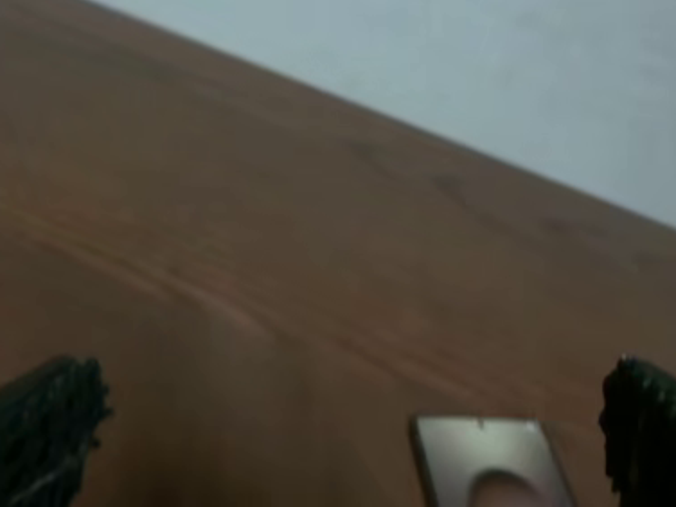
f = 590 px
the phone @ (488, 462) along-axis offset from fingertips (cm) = 13
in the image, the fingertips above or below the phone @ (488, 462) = above
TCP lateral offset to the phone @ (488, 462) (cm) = 7 right
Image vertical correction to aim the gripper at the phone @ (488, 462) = down
